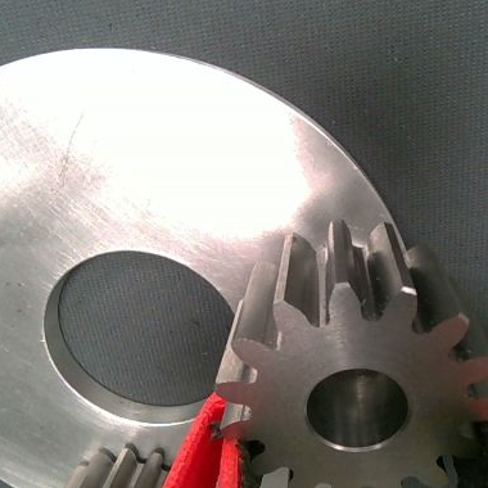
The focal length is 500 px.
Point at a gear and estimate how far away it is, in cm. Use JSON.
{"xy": [328, 313], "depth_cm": 6.8}
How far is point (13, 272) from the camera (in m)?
0.116
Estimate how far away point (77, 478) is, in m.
0.131
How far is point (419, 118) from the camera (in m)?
0.106
